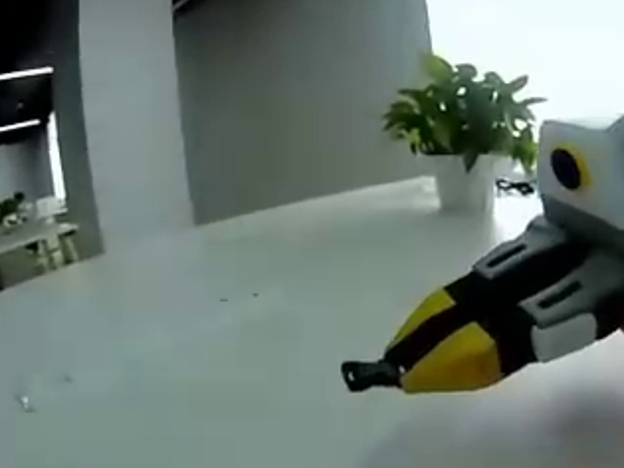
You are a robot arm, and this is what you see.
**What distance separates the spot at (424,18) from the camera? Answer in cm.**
~221 centimetres

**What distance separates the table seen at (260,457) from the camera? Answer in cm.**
~21 centimetres

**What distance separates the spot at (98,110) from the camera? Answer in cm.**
~223 centimetres

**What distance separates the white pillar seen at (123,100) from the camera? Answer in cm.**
~235 centimetres

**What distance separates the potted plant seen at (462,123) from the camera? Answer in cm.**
~83 centimetres

